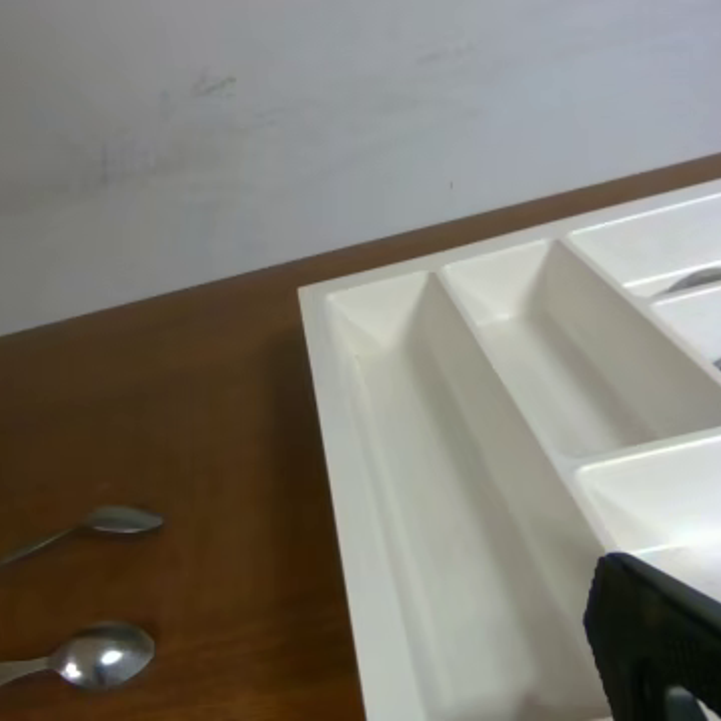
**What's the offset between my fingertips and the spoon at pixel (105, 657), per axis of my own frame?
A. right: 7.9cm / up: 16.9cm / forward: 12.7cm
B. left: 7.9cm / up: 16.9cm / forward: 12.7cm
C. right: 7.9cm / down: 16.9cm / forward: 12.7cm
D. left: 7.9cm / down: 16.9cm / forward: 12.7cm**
D.

